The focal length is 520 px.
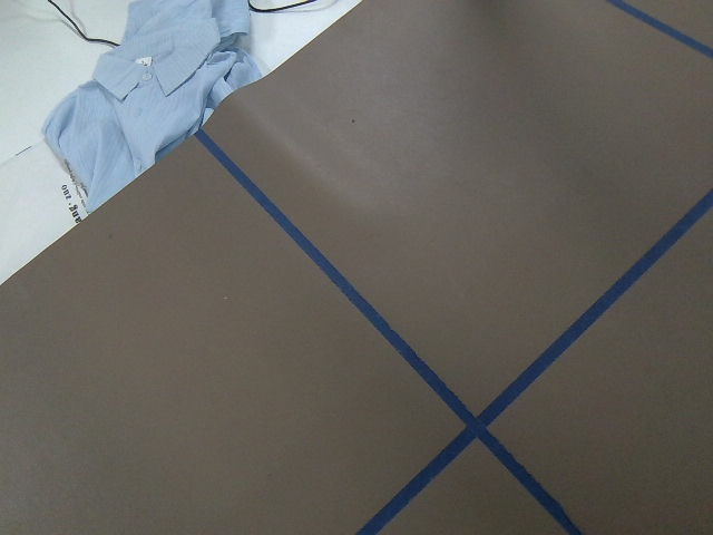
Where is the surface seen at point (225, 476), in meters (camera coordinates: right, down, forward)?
(-0.104, 0.163, 0.411)

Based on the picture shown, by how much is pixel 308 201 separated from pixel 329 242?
0.05 metres

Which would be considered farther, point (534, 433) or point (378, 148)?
point (378, 148)

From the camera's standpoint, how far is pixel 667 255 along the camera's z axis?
16.45 inches

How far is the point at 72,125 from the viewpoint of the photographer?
68.6 cm

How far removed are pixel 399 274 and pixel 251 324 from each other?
0.14 meters

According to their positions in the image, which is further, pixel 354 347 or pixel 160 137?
pixel 160 137

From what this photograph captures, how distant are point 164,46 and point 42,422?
1.655ft

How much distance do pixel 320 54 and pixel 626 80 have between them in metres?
0.31

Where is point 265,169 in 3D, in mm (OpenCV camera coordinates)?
(-91, -100, 514)

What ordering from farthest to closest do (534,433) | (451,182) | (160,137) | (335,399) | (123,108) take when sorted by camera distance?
(123,108) → (160,137) → (451,182) → (335,399) → (534,433)

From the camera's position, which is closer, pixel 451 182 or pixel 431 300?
pixel 431 300

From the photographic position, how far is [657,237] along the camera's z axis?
42.5 cm

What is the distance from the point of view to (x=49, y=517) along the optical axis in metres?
0.42

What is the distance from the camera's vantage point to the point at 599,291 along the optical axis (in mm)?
417

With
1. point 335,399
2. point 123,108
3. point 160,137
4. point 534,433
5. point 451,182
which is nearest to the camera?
point 534,433

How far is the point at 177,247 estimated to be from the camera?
49.7 cm

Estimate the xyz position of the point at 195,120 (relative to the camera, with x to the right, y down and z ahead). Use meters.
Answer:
(-0.199, -0.185, 0.639)

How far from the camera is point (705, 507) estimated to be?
35.0 cm

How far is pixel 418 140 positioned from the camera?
49.8 centimetres

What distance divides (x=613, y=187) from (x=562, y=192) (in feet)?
0.14

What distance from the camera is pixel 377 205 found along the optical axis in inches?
18.85

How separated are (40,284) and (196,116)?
269 millimetres
